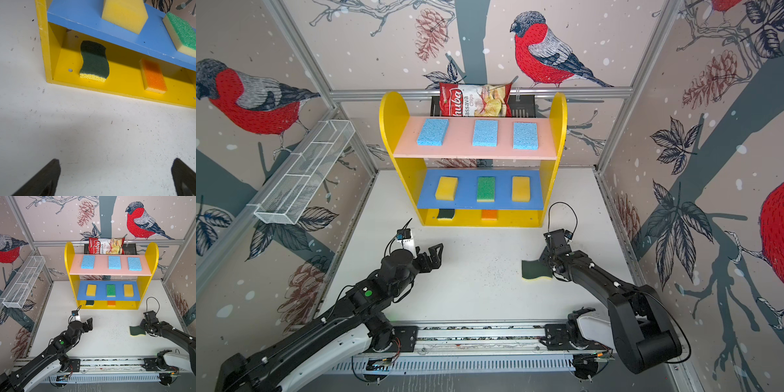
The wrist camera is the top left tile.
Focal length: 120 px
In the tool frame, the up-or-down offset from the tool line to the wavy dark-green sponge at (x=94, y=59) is 3.8 centimetres up.
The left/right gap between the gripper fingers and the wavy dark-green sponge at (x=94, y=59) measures 4.8 centimetres to the left.
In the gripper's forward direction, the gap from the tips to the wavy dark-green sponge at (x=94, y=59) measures 24.2 centimetres.
